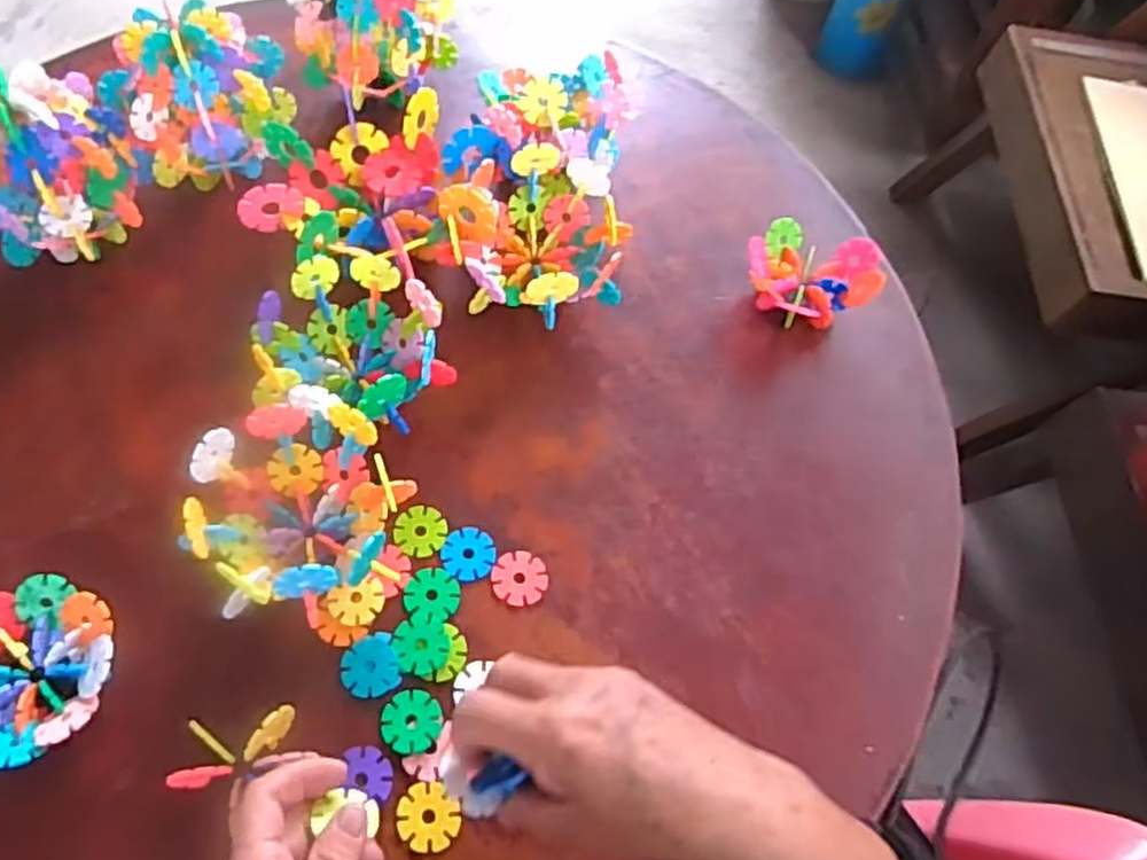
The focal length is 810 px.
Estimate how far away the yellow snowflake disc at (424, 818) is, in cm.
41.3
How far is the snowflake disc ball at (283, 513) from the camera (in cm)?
46.4
